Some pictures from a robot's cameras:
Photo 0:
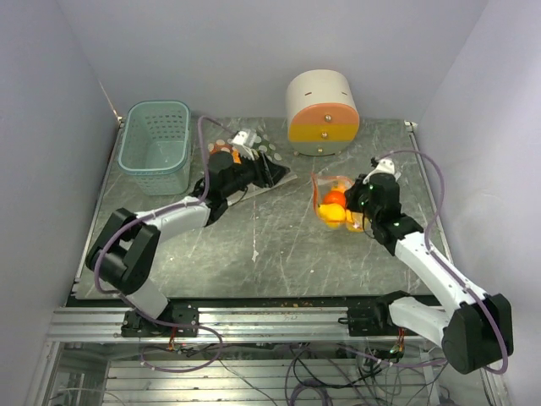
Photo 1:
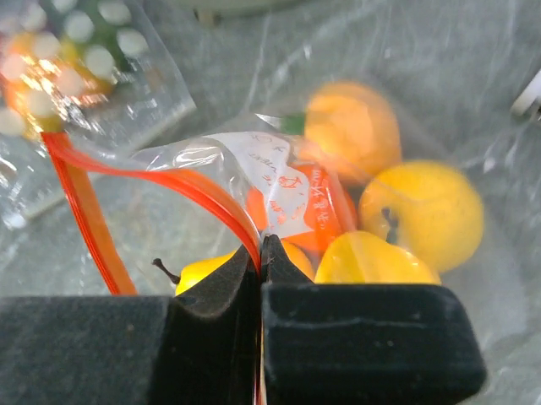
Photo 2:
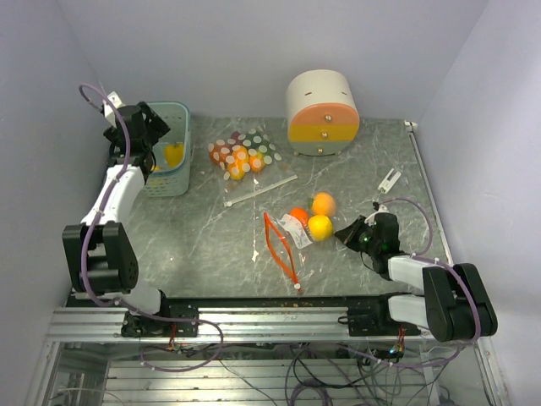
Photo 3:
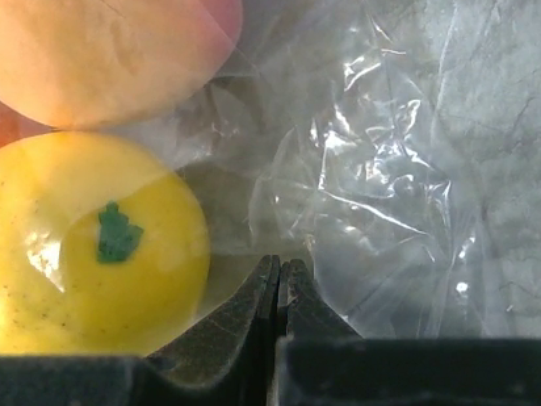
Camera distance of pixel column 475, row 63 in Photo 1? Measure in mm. 281
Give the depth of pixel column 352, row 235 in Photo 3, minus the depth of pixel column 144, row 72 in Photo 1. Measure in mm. -211
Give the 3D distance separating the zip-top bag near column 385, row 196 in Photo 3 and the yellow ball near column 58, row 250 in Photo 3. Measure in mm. 83
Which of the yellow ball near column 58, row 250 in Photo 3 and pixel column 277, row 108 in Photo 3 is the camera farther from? pixel column 277, row 108 in Photo 3
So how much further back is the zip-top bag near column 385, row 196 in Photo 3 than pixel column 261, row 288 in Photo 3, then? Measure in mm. 21
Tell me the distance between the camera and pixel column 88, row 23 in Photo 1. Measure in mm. 344
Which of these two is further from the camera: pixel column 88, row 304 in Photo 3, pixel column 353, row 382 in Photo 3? pixel column 88, row 304 in Photo 3
